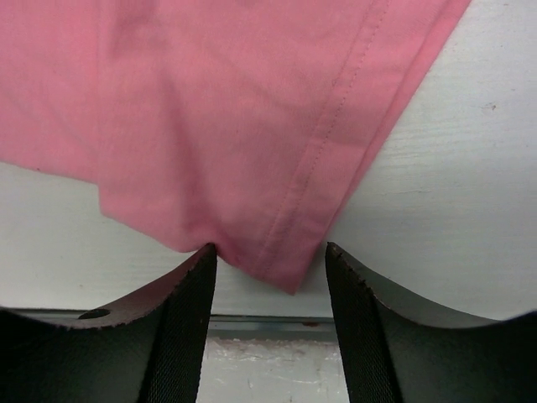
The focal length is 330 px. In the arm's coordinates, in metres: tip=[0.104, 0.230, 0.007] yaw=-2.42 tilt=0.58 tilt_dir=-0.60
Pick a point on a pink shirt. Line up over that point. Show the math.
Pink shirt: at (226, 122)
Going straight down, the gripper lands at: (272, 244)
Gap right in the picture ≈ -0.019 m
Gap up in the picture ≈ 0.054 m
Picture right, in the arm's axes = (cos(yaw), sin(yaw)) = (cos(-2.42), sin(-2.42)) = (-0.751, -0.661)
Picture up, in the arm's axes = (-sin(yaw), cos(yaw)) = (0.661, -0.751)
Move = gap right × picture right + gap up × picture up = -0.019 × (-0.751, -0.661) + 0.054 × (0.661, -0.751) = (0.050, -0.028) m
Goal = tip + move = (0.104, 0.230) + (0.050, -0.028) = (0.154, 0.202) m
Distance to move = √(0.050² + (-0.028)²) = 0.057 m
Lined up before moving (within 0.02 m)? 0.057 ≥ 0.02, so no
